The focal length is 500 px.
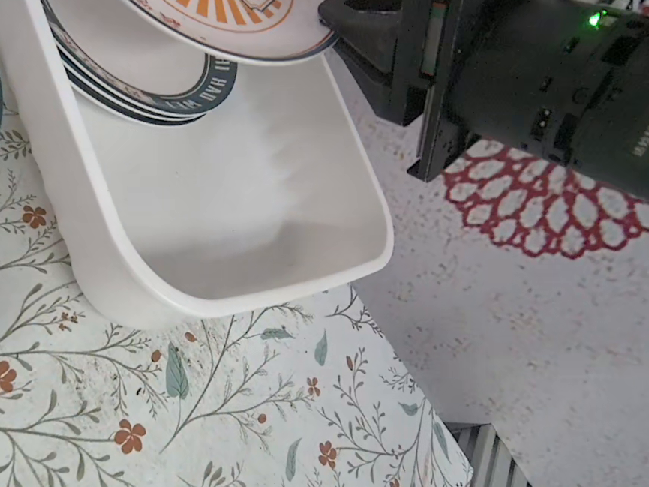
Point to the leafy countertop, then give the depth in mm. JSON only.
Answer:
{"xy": [25, 468], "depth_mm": 197}

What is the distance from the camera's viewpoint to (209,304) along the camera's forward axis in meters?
0.231

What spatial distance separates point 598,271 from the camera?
0.479 m

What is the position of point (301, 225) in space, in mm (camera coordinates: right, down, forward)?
(-21, -12, 415)

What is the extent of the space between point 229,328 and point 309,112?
181mm

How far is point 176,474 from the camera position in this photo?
262 mm

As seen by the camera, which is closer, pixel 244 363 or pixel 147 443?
pixel 147 443

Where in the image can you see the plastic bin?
[258, 284]

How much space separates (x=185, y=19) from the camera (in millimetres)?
282

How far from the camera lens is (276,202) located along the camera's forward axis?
41.4cm

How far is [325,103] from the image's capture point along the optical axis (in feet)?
1.394

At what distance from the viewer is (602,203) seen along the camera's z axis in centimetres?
45.9

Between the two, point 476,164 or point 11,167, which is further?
point 476,164

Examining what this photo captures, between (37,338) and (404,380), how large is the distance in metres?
0.337

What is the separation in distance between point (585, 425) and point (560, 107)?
0.379 meters

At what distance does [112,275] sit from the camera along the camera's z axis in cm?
22.1

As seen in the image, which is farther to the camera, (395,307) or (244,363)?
(395,307)

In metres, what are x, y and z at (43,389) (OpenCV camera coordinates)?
(-0.137, 0.067, 0.219)

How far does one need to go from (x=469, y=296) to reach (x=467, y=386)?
98 millimetres
